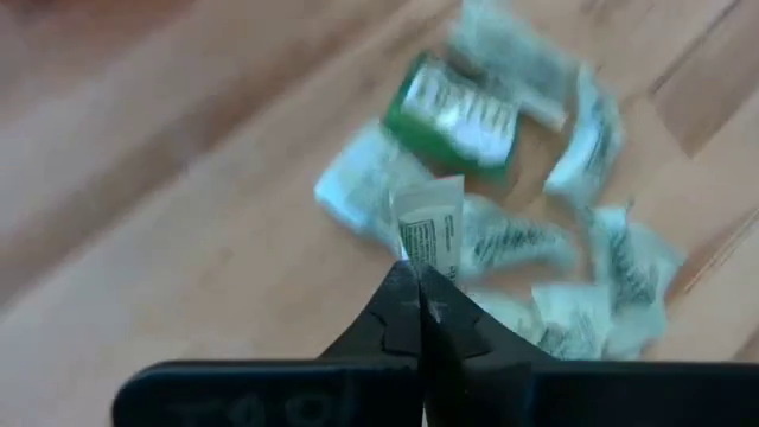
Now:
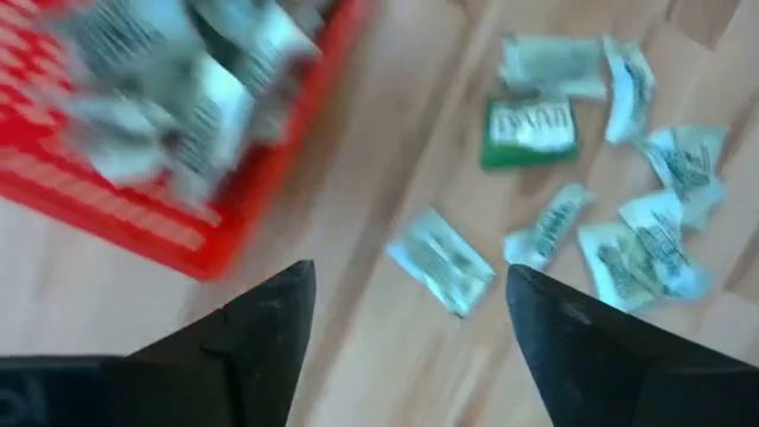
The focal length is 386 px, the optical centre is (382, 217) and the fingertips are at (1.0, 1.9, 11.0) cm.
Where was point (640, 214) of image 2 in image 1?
[559, 305]
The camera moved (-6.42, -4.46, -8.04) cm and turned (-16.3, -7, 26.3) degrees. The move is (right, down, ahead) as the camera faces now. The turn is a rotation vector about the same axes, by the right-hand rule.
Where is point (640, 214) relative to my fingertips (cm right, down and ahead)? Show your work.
Match in image 1: (559, 305)
Lens distortion: small
Corrected for the turn = (559, 305) rotated by (16.3, 7, -26.3) degrees = (617, 94)
Shift in y = 94 - 214 = -120 px
Pixels from centre = 94 - 217 = -123 px
Depth = (focal length * move down - pixels from centre * move ahead) / shift = (386 * (-4.46) - (-123) * (-8.04)) / (-120) = (-1721.56 - 988.92) / (-120) = -2710.48 / (-120) = 22.6 cm
Right of the camera ~ 15.3 cm
Down from the camera ~ -0.2 cm
Offset = (right, down, depth) - fingertips = (15.3, -0.2, 22.6) - (1.0, 1.9, 11.0) = (14.3, -2.1, 11.6) cm
Is that point where the fingertips would close? no
